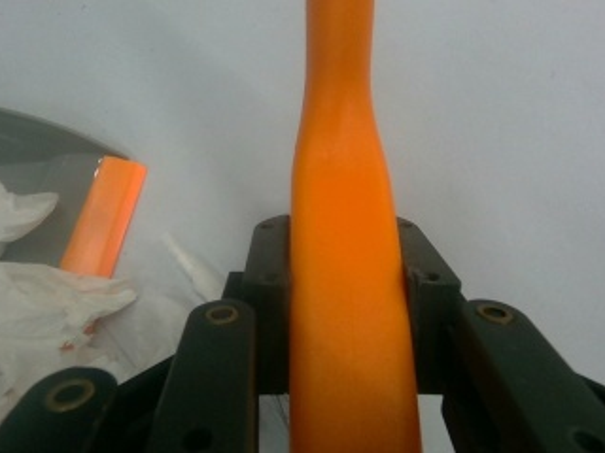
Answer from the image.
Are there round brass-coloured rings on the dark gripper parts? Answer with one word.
Yes
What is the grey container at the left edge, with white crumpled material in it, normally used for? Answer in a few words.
Holding things
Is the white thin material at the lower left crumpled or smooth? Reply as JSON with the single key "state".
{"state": "crumpled"}
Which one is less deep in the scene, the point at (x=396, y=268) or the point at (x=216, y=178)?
The point at (x=396, y=268).
